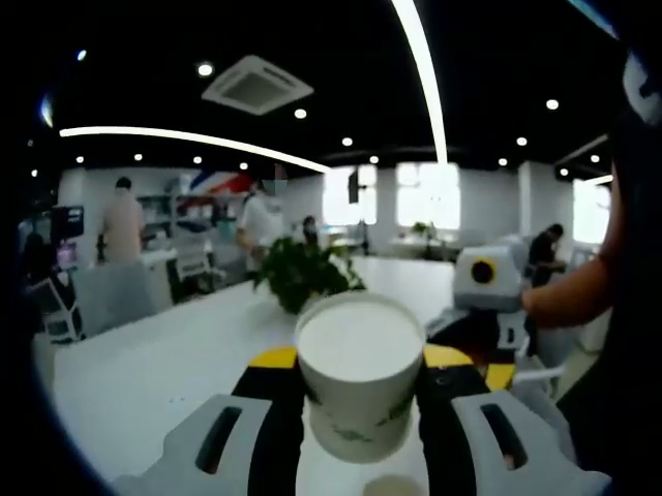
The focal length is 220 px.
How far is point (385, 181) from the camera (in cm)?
558.4
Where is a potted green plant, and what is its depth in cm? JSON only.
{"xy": [300, 273], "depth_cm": 68.7}
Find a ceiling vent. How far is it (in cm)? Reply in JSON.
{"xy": [253, 87], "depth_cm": 156.8}
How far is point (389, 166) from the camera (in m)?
5.495
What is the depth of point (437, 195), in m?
5.100
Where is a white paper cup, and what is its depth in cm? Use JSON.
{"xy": [359, 340], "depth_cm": 8.1}
